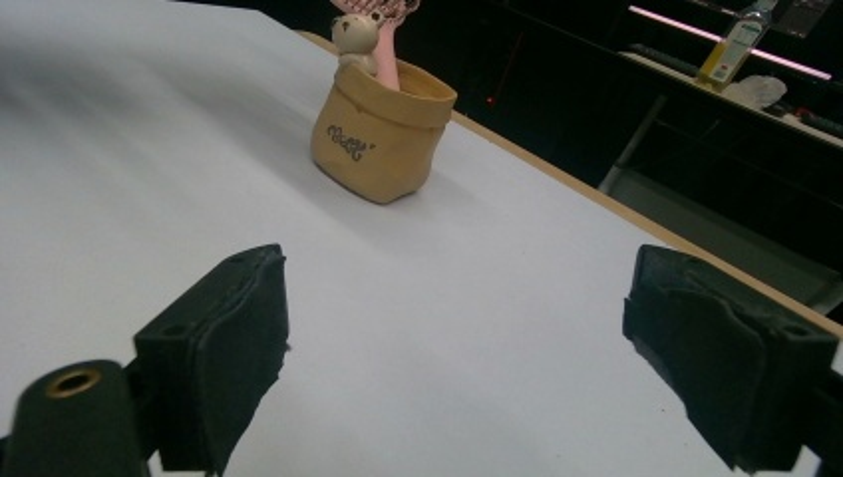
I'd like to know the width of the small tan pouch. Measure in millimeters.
76 millimetres.
